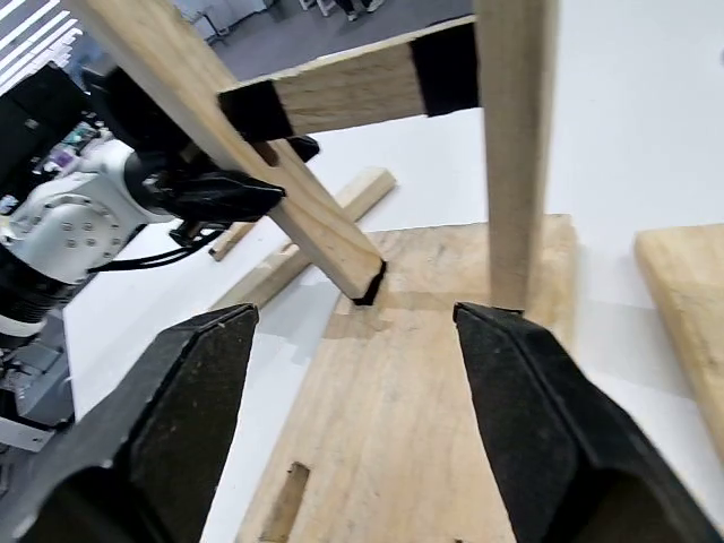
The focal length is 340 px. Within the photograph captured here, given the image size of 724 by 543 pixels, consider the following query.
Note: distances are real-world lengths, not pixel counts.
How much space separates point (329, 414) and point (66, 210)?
23.2cm

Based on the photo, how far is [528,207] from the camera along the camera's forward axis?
135 millimetres

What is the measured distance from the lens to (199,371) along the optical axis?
0.068 meters

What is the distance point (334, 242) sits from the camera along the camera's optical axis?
209mm

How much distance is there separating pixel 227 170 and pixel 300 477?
0.547 feet

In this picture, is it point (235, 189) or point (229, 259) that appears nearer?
point (235, 189)

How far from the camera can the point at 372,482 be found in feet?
0.532

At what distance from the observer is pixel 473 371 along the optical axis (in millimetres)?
92

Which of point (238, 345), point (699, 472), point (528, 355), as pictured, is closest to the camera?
point (528, 355)

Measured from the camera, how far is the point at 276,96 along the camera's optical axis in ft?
0.512

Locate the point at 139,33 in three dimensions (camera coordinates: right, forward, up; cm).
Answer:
(-9.1, 14.1, 10.8)

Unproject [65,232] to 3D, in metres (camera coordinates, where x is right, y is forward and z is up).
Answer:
(-0.209, 0.243, 0.043)

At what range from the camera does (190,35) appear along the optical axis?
161 millimetres

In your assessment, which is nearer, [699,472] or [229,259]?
[699,472]

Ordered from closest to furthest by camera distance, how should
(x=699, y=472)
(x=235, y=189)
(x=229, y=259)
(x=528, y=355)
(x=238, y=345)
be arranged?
(x=528, y=355) → (x=238, y=345) → (x=699, y=472) → (x=235, y=189) → (x=229, y=259)

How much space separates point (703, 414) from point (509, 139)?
0.435 ft

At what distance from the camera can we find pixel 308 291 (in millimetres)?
300

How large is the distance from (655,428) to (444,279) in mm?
114

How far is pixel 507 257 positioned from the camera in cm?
15.5

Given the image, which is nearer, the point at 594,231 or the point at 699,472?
the point at 699,472

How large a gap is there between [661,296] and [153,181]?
280 millimetres

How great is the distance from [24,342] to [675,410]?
0.416m

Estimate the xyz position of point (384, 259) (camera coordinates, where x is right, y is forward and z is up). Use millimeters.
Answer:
(17, 237, 23)
